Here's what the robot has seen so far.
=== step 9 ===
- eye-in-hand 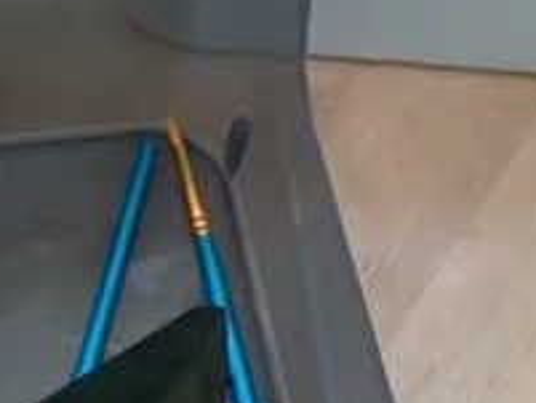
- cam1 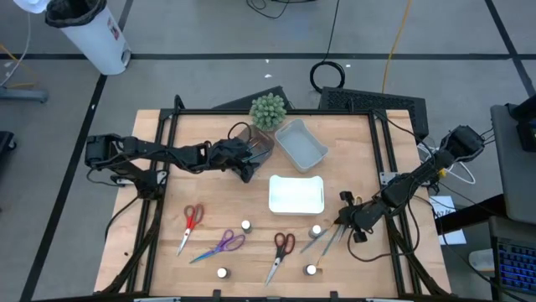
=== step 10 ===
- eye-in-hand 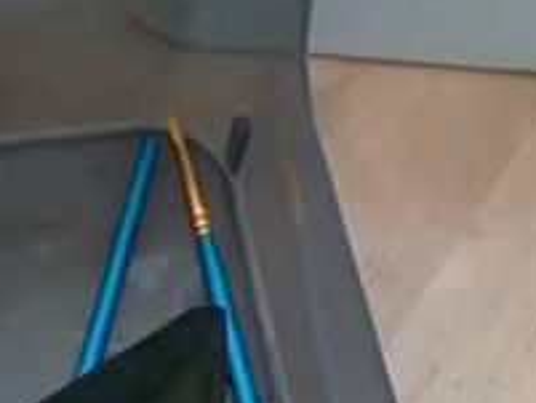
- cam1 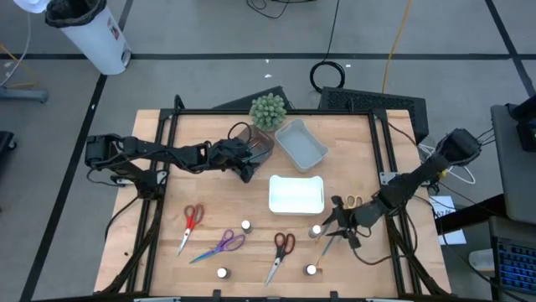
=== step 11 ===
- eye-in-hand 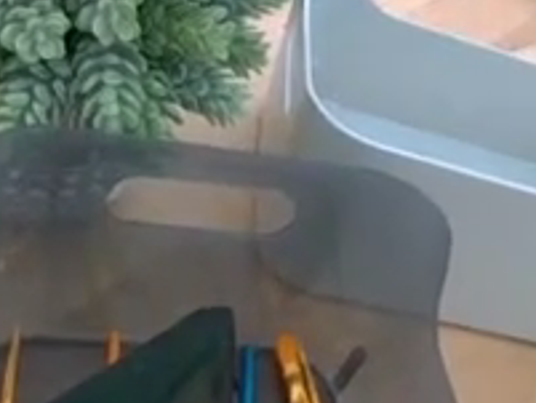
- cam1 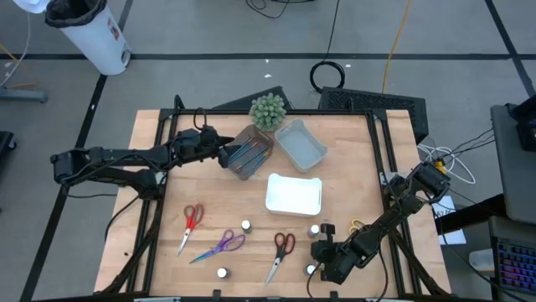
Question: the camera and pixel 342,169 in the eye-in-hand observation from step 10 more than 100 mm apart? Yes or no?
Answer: Yes

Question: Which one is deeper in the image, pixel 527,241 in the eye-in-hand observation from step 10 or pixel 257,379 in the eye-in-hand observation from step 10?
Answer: Pixel 527,241 in the eye-in-hand observation from step 10

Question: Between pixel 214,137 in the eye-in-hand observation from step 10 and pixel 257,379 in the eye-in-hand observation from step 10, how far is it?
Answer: Approximately 65 mm

